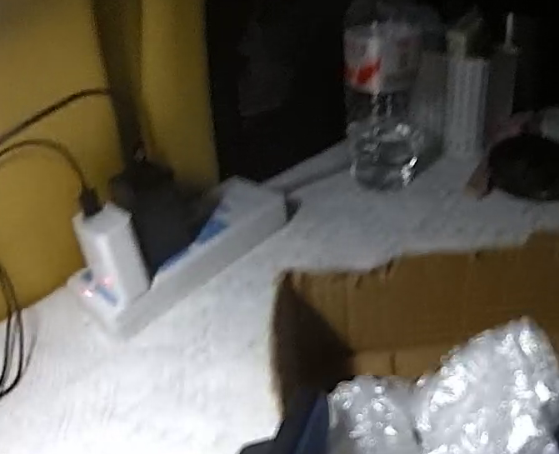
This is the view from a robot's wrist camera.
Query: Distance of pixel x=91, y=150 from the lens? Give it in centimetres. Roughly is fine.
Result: 35 centimetres
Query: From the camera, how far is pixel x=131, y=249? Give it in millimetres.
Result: 338 millimetres
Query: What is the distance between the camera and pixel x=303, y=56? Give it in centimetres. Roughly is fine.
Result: 65 centimetres
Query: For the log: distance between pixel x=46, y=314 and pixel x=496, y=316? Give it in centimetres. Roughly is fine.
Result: 33 centimetres
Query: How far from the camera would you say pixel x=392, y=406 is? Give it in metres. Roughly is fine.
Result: 0.13 metres
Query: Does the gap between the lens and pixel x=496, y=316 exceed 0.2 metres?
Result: yes
